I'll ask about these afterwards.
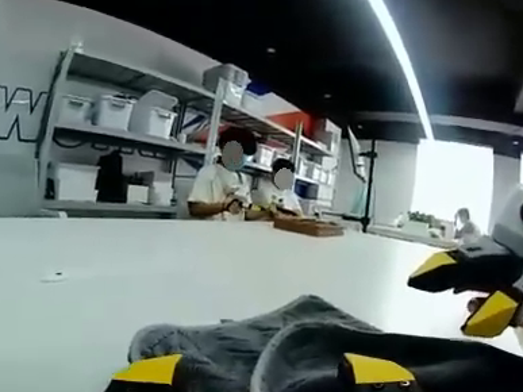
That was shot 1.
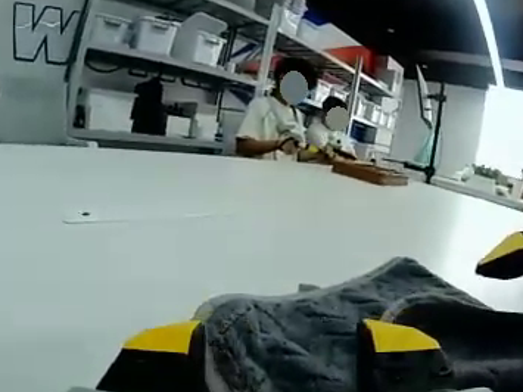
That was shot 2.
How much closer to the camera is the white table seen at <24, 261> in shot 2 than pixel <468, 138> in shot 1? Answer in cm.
440.1 cm.
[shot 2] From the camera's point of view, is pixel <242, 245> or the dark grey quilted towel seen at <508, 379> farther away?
Pixel <242, 245>.
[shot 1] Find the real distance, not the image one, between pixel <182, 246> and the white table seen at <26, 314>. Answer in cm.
47.6 cm.
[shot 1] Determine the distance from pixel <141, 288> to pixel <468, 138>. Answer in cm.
621.9 cm.
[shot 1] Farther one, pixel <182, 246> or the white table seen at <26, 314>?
Pixel <182, 246>.
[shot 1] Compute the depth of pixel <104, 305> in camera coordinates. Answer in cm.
27.4 cm.
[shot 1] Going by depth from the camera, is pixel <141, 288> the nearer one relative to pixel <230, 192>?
Yep.
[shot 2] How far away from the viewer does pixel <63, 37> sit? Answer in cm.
183.4 cm.
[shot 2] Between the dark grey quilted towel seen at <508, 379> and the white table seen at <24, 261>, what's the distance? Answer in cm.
33.6 cm.
